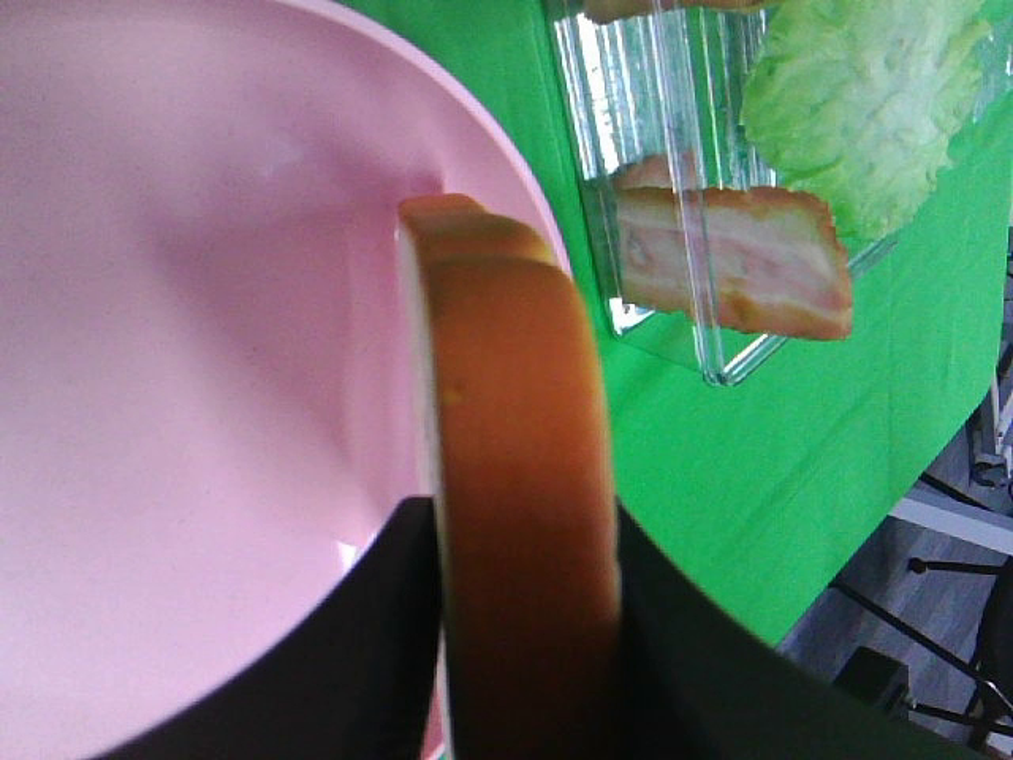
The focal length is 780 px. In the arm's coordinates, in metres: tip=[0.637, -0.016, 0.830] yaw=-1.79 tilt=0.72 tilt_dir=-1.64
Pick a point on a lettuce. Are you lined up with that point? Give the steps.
Lettuce: at (860, 94)
Going straight down, the gripper lands at: (240, 395)
Offset right in the image ~ 0.229 m
Offset up in the image ~ 0.078 m
Image right, in the arm's axes = (cos(yaw), sin(yaw)) = (cos(-1.79), sin(-1.79)) = (-0.217, -0.976)
Image up, in the arm's axes = (-sin(yaw), cos(yaw)) = (0.976, -0.217)
Move = offset right * image right + offset up * image up = 0.229 * (-0.217, -0.976) + 0.078 * (0.976, -0.217) = (0.026, -0.240) m
Goal = tip + move = (0.637, -0.016) + (0.026, -0.240) = (0.663, -0.256) m
Distance to move = sqrt(0.026**2 + (-0.240)**2) = 0.241 m
Lined up (within 0.02 m)? 0.241 >= 0.02, so no
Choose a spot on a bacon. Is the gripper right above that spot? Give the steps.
Bacon: at (779, 257)
Going straight down, the gripper lands at: (240, 395)
Offset right in the image ~ 0.122 m
Offset up in the image ~ 0.031 m
Image right, in the arm's axes = (cos(yaw), sin(yaw)) = (cos(-1.79), sin(-1.79)) = (-0.217, -0.976)
Image up, in the arm's axes = (-sin(yaw), cos(yaw)) = (0.976, -0.217)
Move = offset right * image right + offset up * image up = 0.122 * (-0.217, -0.976) + 0.031 * (0.976, -0.217) = (0.004, -0.126) m
Goal = tip + move = (0.637, -0.016) + (0.004, -0.126) = (0.641, -0.142) m
Distance to move = sqrt(0.004**2 + (-0.126)**2) = 0.126 m
Lined up (within 0.02 m)? 0.126 >= 0.02, so no
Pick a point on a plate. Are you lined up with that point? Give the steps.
Plate: at (209, 159)
Going straight down, the gripper lands at: (240, 395)
Offset right in the image ~ -0.003 m
Offset up in the image ~ 0.055 m
Image right, in the arm's axes = (cos(yaw), sin(yaw)) = (cos(-1.79), sin(-1.79)) = (-0.217, -0.976)
Image up, in the arm's axes = (-sin(yaw), cos(yaw)) = (0.976, -0.217)
Move = offset right * image right + offset up * image up = -0.003 * (-0.217, -0.976) + 0.055 * (0.976, -0.217) = (0.054, -0.009) m
Goal = tip + move = (0.637, -0.016) + (0.054, -0.009) = (0.691, -0.025) m
Distance to move = sqrt(0.054**2 + (-0.009)**2) = 0.055 m
Lined up (within 0.02 m)? 0.055 >= 0.02, so no
